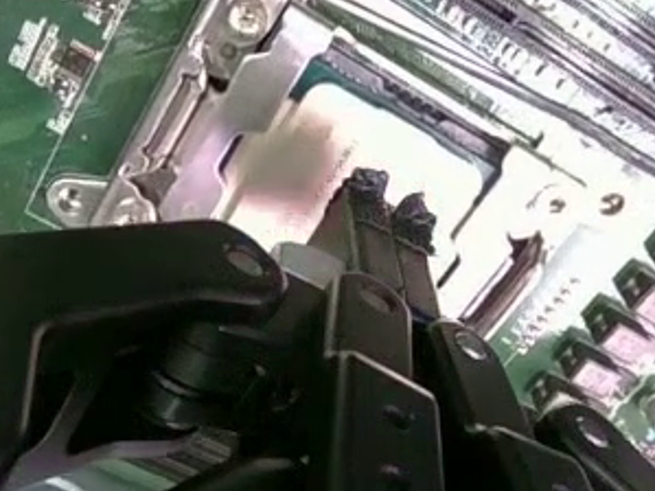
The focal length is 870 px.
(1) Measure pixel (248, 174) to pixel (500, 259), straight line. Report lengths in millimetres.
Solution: 54 millimetres
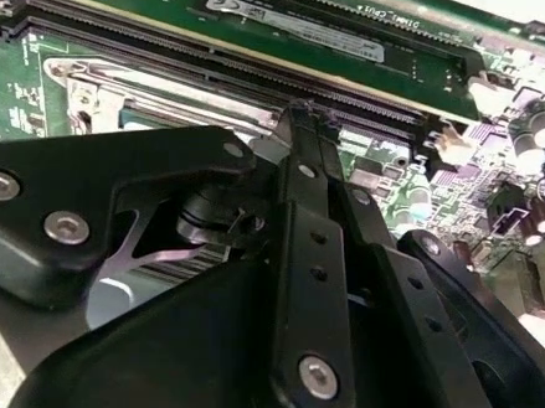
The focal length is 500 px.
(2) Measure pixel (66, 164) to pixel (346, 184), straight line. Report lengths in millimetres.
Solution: 72 millimetres
